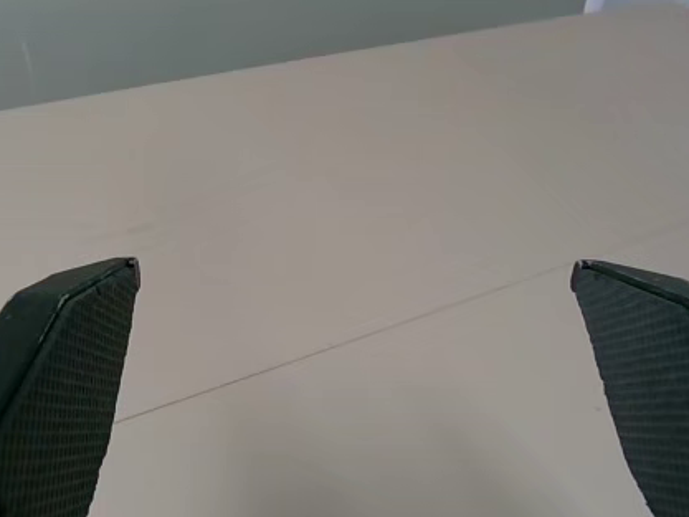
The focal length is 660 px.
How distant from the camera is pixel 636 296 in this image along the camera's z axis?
3.51 inches

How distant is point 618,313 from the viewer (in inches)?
3.71

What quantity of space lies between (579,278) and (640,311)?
0.018m

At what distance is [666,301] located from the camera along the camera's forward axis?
8.2 cm

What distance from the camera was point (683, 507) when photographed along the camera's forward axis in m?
0.079

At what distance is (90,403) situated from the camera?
7.9 cm

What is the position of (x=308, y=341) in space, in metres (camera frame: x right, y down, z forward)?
(-0.019, 0.043, 0.340)

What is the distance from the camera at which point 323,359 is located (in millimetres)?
329

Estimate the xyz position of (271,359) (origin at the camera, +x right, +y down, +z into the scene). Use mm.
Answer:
(-37, 51, 328)

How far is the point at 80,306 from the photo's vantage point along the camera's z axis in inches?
2.96

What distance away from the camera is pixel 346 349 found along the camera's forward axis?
0.336m

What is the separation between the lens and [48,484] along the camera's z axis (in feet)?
0.221

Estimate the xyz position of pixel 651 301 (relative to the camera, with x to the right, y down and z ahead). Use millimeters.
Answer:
(39, 5, 86)
